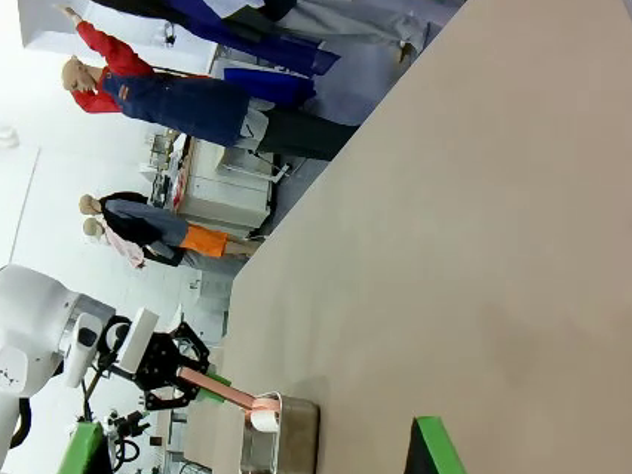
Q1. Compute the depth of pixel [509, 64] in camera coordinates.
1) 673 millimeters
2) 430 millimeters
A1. 2

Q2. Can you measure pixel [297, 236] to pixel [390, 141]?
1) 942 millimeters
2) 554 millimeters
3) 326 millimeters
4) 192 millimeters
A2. 3

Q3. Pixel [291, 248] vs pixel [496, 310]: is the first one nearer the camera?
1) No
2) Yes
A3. 1

